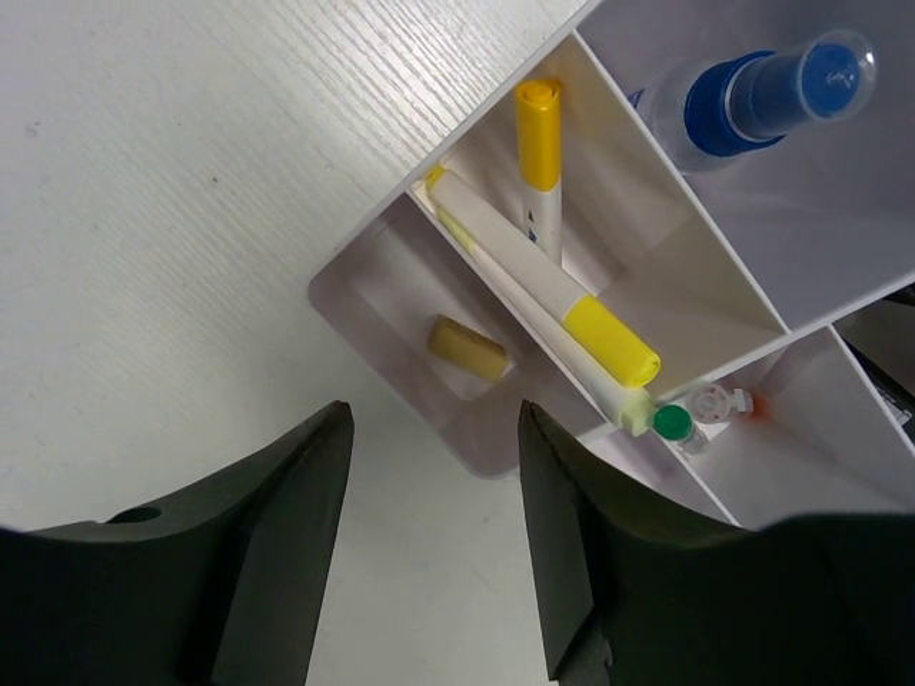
Prompt: Exercise: find the lateral displacement from the fingertips to the green-capped marker at (672, 420). Measure in centimeters.
Response: 6.4 centimeters to the right.

Prompt: what's the forward distance to the white bins at (375, 240) from the fingertips along the approach axis
Measure in centimeters.
Response: About 10.4 centimeters.

Prompt: Is the gripper pointing at the yellow cap at (614, 340) tightly enough, meaning within 3 centimeters?
Response: No.

Prompt: how far is the yellow pen at (539, 143) in front of gripper along the direction its pointing
Measure in centimeters.
Response: About 6.1 centimeters.

Prompt: What is the fingertip distance to the red-tipped pen at (732, 405)? Measure in centimeters.
Response: About 17.1 centimeters.

Prompt: Based on this wrist cam shot, is the white bins at (375, 240) left of where the TCP is now?
Response: Yes.

Prompt: If the gripper were to line up with the yellow pen at (539, 143), would it shift left or right?
Response: Right.

Prompt: Determine if the end effector, advanced 5 centimeters along its pointing direction, would still be short of the yellow cap at (614, 340).
Response: No.

